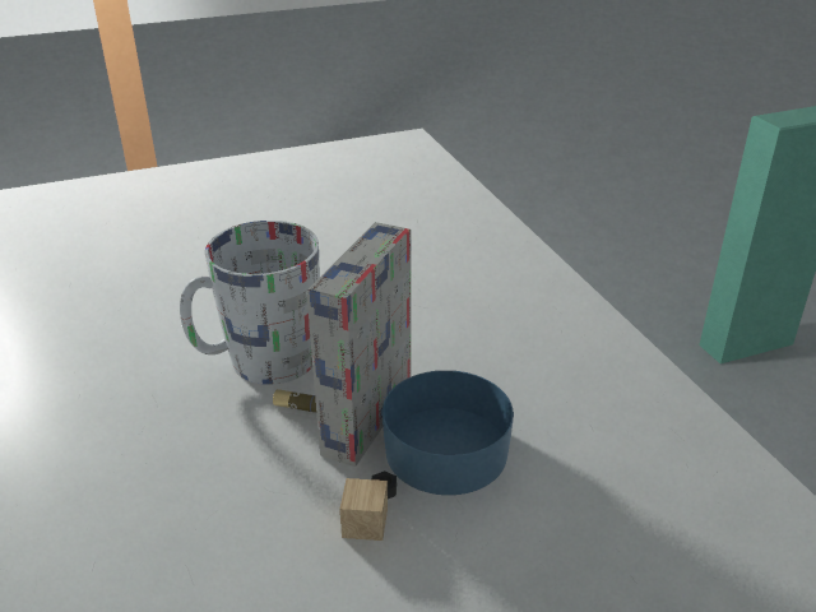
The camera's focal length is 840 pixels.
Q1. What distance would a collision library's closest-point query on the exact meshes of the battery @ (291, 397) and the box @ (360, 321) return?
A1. 1.6 centimeters

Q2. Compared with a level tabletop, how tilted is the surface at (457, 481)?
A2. 86°

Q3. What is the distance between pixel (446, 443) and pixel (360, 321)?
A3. 14.1 centimeters

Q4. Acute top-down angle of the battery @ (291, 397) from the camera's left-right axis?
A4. 15°

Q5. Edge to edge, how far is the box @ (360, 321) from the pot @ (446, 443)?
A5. 0.8 centimeters

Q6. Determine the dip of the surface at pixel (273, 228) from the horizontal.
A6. 87°

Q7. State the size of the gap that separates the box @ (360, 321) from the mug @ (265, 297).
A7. 5.4 centimeters

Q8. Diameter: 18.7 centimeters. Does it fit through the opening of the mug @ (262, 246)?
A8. nope

